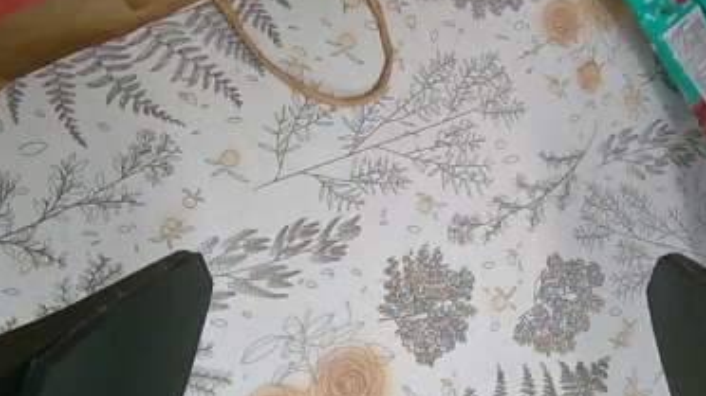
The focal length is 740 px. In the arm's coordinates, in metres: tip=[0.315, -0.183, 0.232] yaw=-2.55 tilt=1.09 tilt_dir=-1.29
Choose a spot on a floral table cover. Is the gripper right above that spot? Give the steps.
Floral table cover: at (462, 338)
Spot straight below the gripper: (189, 269)
Gap right in the picture: about 0.147 m
Gap up in the picture: about -0.037 m
Picture right, in the arm's axes = (cos(yaw), sin(yaw)) = (cos(-2.55), sin(-2.55)) = (-0.830, -0.558)
Picture up, in the arm's axes = (-sin(yaw), cos(yaw)) = (0.558, -0.830)
Move = gap right * picture right + gap up * picture up = 0.147 * (-0.830, -0.558) + (-0.037) * (0.558, -0.830) = (-0.143, -0.051) m
Goal = tip + move = (0.315, -0.183) + (-0.143, -0.051) = (0.172, -0.234) m
Distance to move = sqrt((-0.143)^2 + (-0.051)^2) = 0.152 m
Lined up (within 0.02 m)? 0.152 >= 0.02, so no
